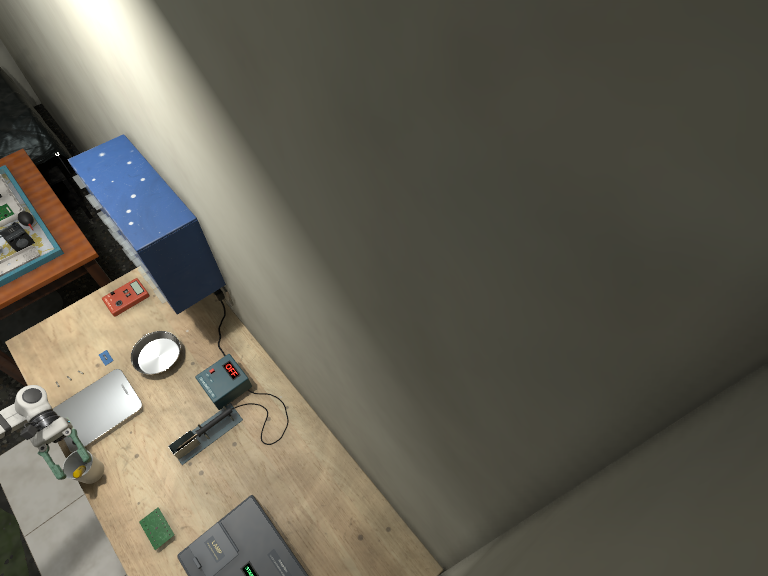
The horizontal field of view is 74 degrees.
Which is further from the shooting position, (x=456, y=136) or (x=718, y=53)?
(x=456, y=136)

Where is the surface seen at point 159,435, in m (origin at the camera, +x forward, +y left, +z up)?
(1.485, 0.656, -0.431)

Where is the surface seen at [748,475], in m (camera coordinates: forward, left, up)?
(0.151, -0.108, -0.056)

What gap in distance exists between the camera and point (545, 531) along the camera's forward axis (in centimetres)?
40.5

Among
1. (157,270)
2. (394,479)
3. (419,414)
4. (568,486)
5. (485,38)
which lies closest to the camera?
(485,38)

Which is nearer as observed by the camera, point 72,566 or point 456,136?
point 456,136

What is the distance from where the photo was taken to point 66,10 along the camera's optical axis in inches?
42.87

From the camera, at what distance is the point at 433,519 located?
107.3 cm

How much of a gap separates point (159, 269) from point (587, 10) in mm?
1248

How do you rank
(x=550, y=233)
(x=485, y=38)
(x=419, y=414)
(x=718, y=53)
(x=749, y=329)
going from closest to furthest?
(x=718, y=53) → (x=749, y=329) → (x=485, y=38) → (x=550, y=233) → (x=419, y=414)

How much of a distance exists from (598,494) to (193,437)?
132.9cm

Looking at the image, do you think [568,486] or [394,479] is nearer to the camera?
[568,486]

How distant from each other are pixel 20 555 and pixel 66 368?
1062 millimetres

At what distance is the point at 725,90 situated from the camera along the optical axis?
19.5cm

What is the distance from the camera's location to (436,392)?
629mm

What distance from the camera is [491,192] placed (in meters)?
0.336

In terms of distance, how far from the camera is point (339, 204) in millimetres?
539

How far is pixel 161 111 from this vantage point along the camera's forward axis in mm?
929

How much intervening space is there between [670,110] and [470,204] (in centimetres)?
15.8

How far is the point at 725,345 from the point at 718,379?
2.6 centimetres

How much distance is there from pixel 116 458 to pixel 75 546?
3.233 feet

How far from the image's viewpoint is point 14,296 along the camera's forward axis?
1.921 meters

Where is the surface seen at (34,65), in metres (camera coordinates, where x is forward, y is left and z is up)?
(2.388, 1.642, 1.046)
